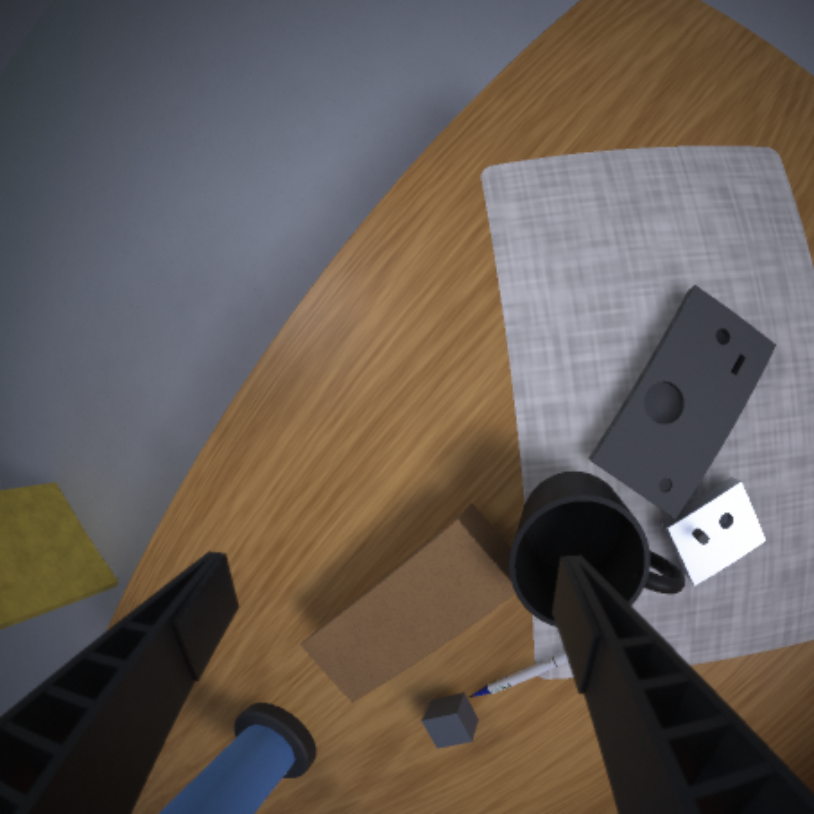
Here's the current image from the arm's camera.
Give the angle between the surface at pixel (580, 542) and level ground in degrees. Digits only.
0

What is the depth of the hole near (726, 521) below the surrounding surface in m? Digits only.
0.011

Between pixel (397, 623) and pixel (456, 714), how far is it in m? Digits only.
0.100

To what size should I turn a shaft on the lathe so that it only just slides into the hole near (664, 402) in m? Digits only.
0.028

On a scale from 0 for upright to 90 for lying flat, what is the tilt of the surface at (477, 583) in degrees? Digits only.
90

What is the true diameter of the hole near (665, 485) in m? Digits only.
0.010

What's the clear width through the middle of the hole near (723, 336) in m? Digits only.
0.011

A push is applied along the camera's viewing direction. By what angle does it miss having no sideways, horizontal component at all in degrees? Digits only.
17

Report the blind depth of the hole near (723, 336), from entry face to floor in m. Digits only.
0.008

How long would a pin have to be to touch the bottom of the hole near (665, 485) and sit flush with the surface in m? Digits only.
0.004

